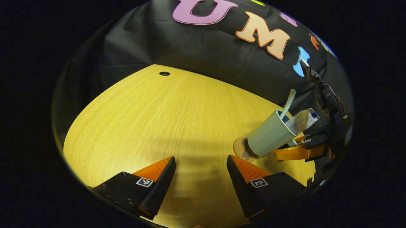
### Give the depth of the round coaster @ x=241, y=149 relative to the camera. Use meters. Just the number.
0.23

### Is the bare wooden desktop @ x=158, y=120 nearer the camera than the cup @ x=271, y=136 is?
no

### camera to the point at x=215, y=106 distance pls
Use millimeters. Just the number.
346

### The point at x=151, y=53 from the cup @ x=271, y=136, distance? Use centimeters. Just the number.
67

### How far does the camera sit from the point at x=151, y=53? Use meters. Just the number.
0.41

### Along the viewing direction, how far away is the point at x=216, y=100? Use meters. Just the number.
0.38

